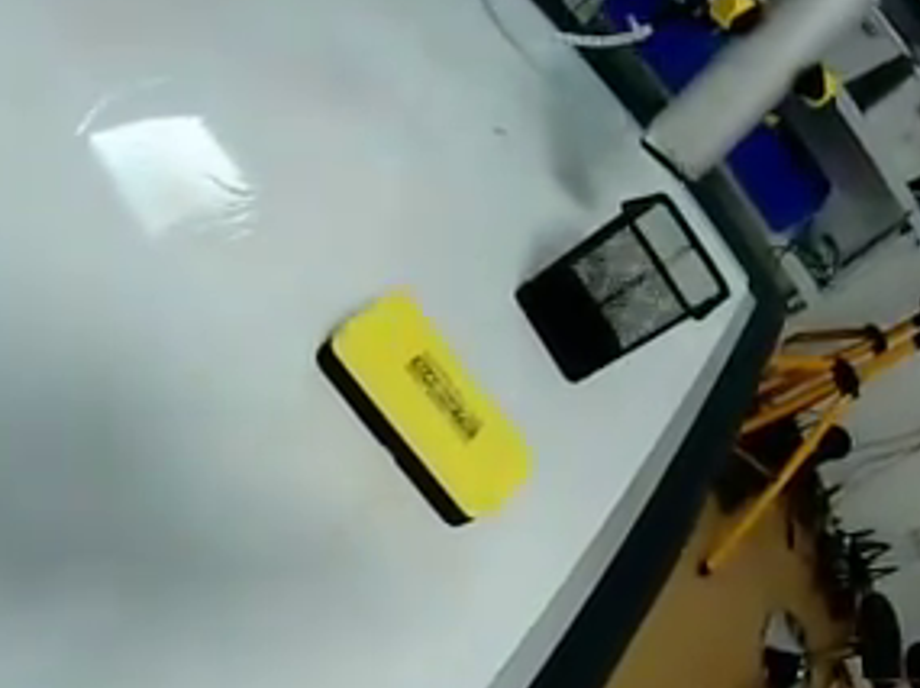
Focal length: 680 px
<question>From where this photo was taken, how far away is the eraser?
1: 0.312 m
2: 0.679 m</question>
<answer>1</answer>
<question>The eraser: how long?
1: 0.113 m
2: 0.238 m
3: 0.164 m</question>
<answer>1</answer>
